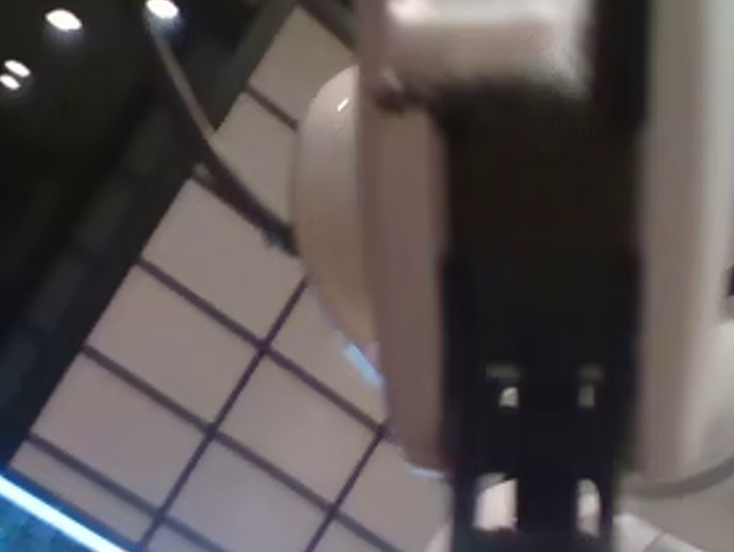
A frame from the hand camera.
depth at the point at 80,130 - 8.6ft.
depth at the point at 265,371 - 8.3ft.
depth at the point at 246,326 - 8.3ft.
